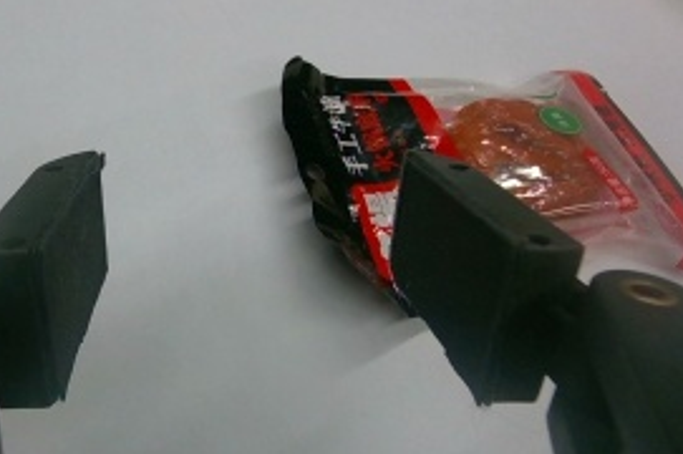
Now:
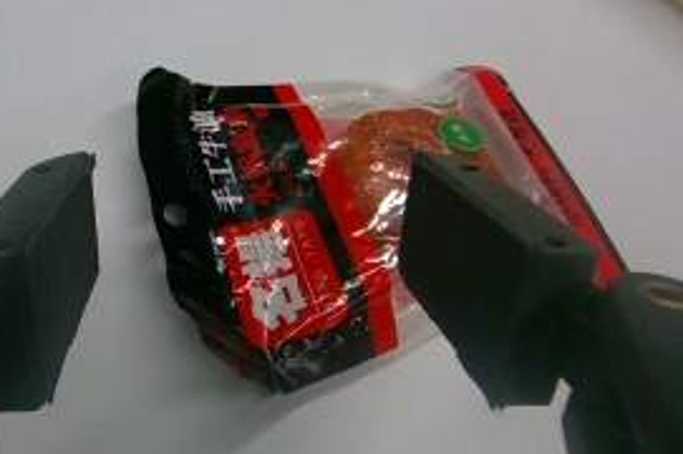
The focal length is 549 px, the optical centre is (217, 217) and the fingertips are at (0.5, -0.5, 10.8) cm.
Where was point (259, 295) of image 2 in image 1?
[385, 240]
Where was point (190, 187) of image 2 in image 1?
[324, 154]
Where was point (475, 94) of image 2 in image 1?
[571, 91]
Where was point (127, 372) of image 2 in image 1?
[278, 293]
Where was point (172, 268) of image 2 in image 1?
[319, 213]
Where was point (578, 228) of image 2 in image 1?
[669, 206]
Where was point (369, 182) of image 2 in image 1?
[480, 155]
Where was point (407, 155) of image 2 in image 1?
[512, 135]
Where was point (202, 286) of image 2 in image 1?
[342, 228]
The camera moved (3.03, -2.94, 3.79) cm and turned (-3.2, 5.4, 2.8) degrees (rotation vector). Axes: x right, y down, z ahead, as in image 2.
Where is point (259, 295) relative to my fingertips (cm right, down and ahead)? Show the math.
Same point in image 1: (385, 240)
Lens distortion: small
With the camera's turn undone = (385, 240) rotated by (3.2, -5.4, -2.8) degrees = (330, 202)
Disparity in y = 202 - 295 = -93 px
Pixels from centre = 202 - 217 = -15 px
Depth = (focal length * move down - pixels from centre * move ahead) / disparity = (549 * (-2.94) - (-15) * 3.79) / (-93) = (-1614.06 - (-56.85)) / (-93) = -1557.21 / (-93) = 16.7 cm
Right of the camera = (x - centre x) * depth / focal length = (259 - 217) * 16.7 / 549 = 1.3 cm
Down from the camera = (y - centre y) * depth / focal length = (295 - 217) * 16.7 / 549 = 2.4 cm
From the fingertips = (right, down, depth) - fingertips = (1.3, 2.4, 16.7) - (0.5, -0.5, 10.8) = (0.8, 2.9, 5.9) cm
Would the fingertips close on that exact spot? no
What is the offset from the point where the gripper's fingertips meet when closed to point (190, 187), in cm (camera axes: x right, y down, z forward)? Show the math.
Same point in image 1: (324, 154)
Lens distortion: small
With the camera's turn undone = (324, 154) rotated by (3.2, -5.4, -2.8) degrees = (268, 120)
Disparity in x = 268 - 190 = 78 px
Pixels from centre = 268 - 217 = 51 px
Depth = (focal length * move right - pixels from centre * move ahead) / disparity = (549 * 3.03 - 51 * 3.79) / 78 = (1663.47 - 193.29) / 78 = 1470.18 / 78 = 18.8 cm
Right of the camera = (x - centre x) * depth / focal length = (190 - 217) * 18.8 / 549 = -0.9 cm
Down from the camera = (y - centre y) * depth / focal length = (187 - 217) * 18.8 / 549 = -1.0 cm
From the fingertips = (right, down, depth) - fingertips = (-0.9, -1.0, 18.8) - (0.5, -0.5, 10.8) = (-1.4, -0.5, 8.0) cm
Would the fingertips close on that exact spot? no
